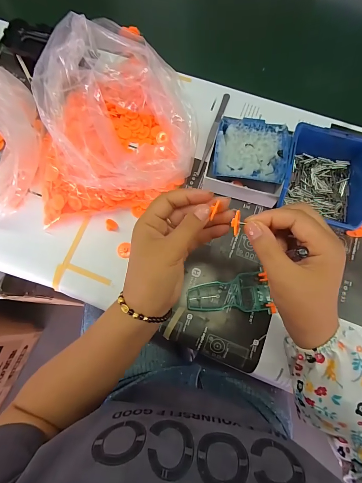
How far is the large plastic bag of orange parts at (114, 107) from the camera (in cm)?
37.3
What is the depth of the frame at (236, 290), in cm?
36.1
